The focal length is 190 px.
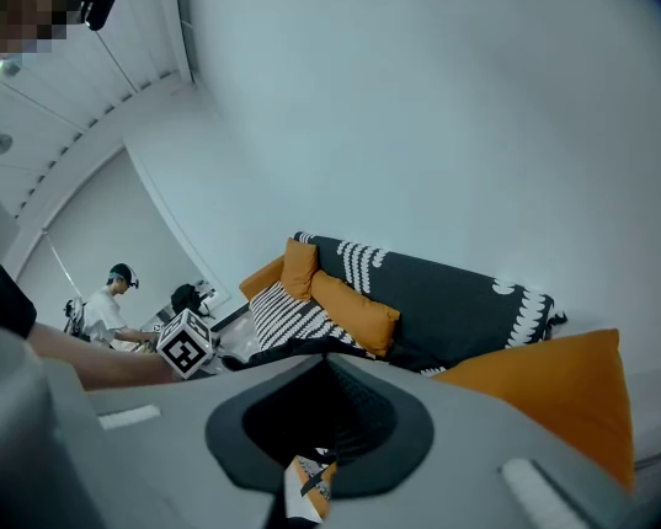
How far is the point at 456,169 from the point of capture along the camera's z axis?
0.291m

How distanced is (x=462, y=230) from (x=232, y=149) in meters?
2.130

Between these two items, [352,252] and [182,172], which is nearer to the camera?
[352,252]

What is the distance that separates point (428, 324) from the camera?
482 mm

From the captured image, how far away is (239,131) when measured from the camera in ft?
3.999

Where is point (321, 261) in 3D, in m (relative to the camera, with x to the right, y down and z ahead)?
(-0.050, -0.018, 1.078)

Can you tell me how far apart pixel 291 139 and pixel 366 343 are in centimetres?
89.7

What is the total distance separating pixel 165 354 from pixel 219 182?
1.972 metres

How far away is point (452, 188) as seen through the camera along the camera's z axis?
1.052ft

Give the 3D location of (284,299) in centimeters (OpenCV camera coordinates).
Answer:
(-30.8, 23.7, 122.2)

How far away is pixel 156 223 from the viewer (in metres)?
1.580

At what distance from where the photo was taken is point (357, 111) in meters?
0.385

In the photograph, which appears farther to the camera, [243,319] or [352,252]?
[243,319]

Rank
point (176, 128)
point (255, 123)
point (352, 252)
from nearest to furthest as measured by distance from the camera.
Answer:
point (352, 252), point (255, 123), point (176, 128)

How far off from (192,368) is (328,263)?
82.6cm

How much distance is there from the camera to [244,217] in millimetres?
1855

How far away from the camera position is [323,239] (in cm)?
105.8

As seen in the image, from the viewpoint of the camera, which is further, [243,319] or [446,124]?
[243,319]

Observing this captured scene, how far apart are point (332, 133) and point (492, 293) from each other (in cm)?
59.9

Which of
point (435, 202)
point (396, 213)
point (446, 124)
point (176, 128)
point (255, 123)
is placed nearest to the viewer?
point (446, 124)

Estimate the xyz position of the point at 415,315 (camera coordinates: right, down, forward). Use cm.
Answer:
(25.7, 15.4, 52.6)

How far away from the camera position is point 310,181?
0.808m

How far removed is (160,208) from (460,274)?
240.1cm
